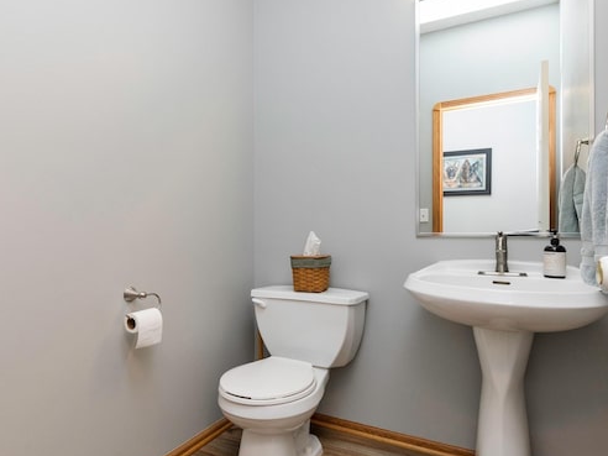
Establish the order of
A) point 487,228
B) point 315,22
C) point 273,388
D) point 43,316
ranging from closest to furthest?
point 43,316
point 273,388
point 487,228
point 315,22

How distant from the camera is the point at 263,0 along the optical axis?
7.07 ft

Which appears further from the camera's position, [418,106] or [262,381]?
[418,106]

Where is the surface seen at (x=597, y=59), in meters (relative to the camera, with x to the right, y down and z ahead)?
(1.01, -0.58, 1.54)

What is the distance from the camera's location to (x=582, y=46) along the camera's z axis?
62.4 inches

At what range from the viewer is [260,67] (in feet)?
7.09

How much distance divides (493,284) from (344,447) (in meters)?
0.95

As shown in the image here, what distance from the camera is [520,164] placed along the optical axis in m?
1.68

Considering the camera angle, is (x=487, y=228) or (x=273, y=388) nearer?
(x=273, y=388)

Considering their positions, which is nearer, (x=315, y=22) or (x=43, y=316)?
(x=43, y=316)

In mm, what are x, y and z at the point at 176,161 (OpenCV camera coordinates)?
(-522, -270, 1644)

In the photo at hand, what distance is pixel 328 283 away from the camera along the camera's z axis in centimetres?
188

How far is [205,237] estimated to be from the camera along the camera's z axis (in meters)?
1.81

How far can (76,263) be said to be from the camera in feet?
4.10

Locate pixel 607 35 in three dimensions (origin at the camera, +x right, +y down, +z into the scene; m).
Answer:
(1.04, -0.66, 1.52)

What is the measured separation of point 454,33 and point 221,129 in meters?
1.07

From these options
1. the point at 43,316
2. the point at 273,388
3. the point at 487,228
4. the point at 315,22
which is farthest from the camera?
the point at 315,22

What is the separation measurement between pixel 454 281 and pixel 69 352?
1354 millimetres

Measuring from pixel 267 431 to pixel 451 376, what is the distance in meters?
0.80

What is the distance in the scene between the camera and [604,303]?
1190 millimetres

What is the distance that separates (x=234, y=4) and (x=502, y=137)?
4.53 ft

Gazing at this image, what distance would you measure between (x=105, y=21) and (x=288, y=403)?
1437 millimetres

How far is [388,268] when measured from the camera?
1.85 metres
